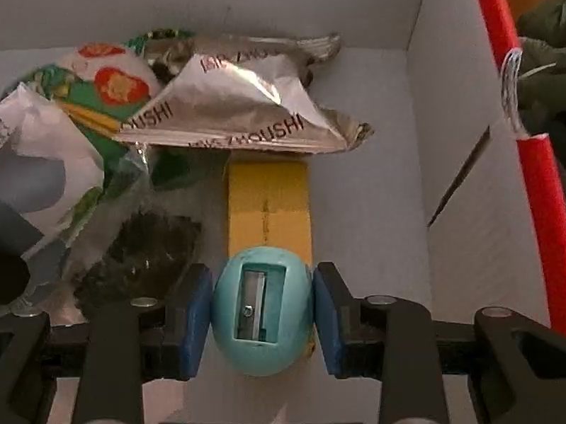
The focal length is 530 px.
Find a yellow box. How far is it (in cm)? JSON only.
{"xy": [268, 194], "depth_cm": 19.3}
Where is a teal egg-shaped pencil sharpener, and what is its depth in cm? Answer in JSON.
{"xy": [264, 299], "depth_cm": 12.2}
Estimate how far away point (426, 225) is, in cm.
21.4
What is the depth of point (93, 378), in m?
0.068
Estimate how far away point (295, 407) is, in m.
0.187
